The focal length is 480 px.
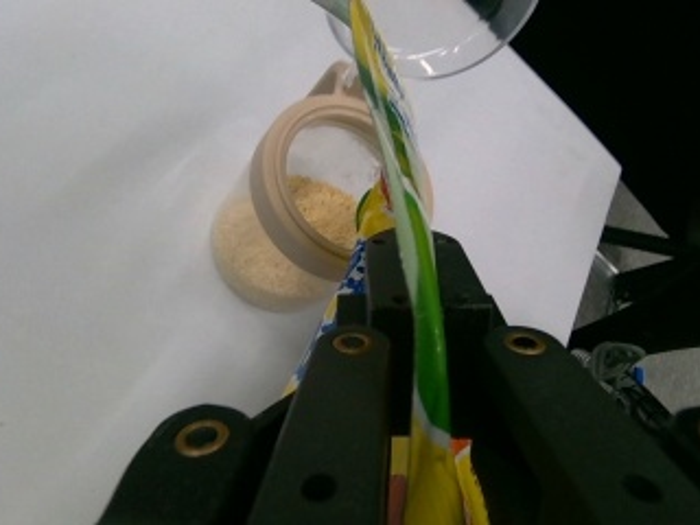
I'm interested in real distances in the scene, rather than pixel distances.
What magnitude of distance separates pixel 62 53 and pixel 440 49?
19.4cm

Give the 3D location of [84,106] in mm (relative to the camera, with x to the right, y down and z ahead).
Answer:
(-136, -80, 245)

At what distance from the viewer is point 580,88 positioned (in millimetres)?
966

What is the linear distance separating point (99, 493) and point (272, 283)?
0.117 meters

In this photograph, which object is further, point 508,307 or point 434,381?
point 508,307

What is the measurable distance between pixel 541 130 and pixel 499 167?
0.073 meters

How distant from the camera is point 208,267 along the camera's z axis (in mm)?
253

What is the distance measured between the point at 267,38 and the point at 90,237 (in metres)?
0.170

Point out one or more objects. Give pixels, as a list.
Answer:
- jar [274, 248]

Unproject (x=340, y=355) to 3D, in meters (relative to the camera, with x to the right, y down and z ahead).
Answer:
(-0.001, 0.014, 0.072)

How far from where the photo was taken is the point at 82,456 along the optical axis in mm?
206

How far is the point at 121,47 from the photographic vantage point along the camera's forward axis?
0.262 meters

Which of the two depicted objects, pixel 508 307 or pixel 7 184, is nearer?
pixel 7 184

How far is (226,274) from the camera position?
244 mm

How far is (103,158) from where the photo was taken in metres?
0.243

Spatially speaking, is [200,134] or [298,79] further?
[298,79]

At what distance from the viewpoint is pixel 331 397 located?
6.4 cm

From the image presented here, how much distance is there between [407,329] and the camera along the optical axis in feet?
0.274
